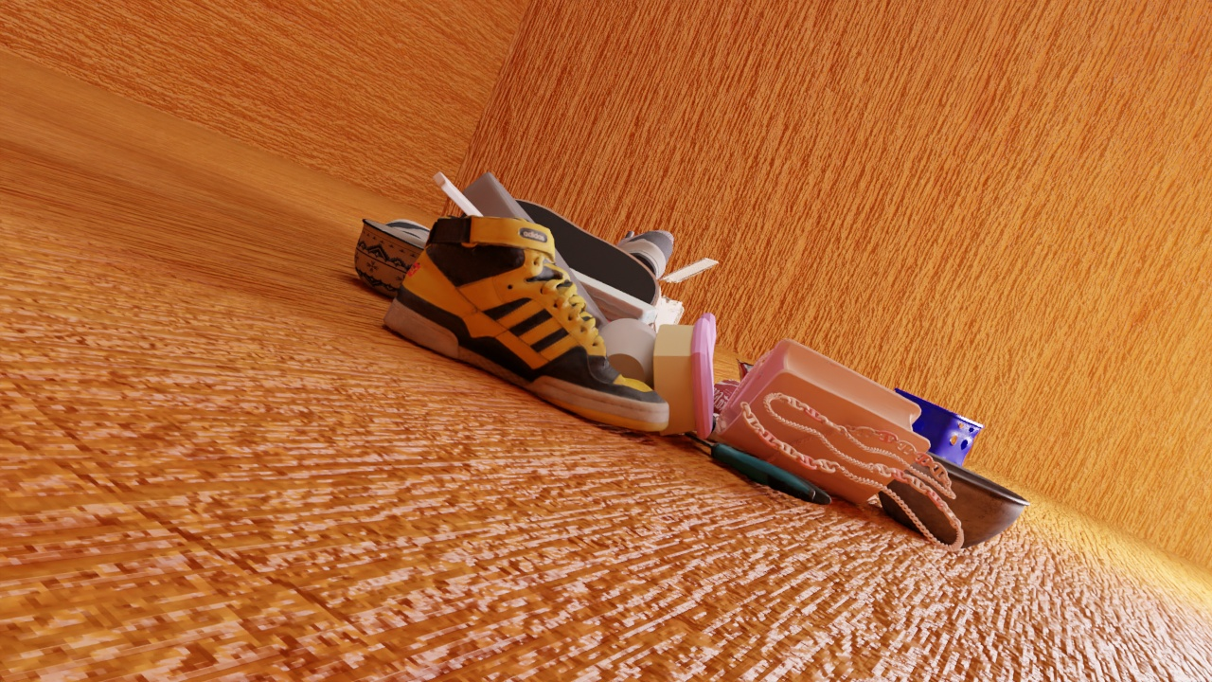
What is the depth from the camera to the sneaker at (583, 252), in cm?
112.9
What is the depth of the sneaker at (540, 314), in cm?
68.3
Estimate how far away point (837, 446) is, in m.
0.670
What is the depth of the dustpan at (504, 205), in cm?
80.5
